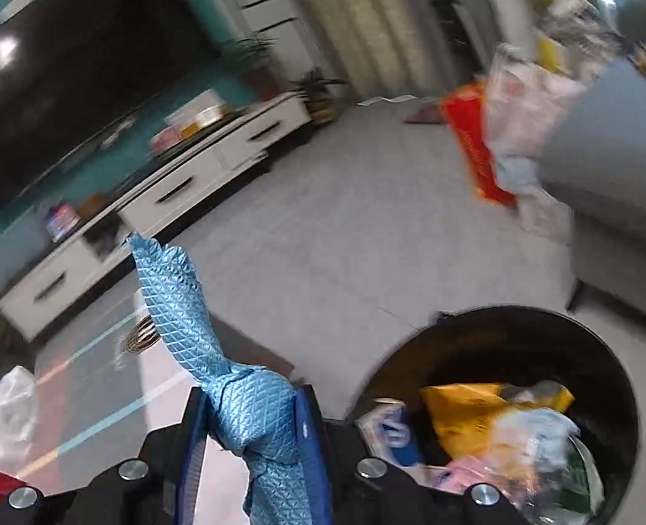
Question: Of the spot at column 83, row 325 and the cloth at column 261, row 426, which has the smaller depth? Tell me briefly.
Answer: The cloth at column 261, row 426 is nearer.

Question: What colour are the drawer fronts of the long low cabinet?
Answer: The drawer fronts are white.

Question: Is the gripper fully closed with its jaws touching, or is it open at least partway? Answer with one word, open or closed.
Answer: Open

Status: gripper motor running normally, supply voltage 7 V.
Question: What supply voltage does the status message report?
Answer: The status message reports a supply voltage of 7 V.

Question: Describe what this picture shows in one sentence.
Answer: A gripper holds a twisted, shiny blue piece of material near a round black bin with rubbish in it, in a room with a grey floor, a long white cabinet and a large dark screen.

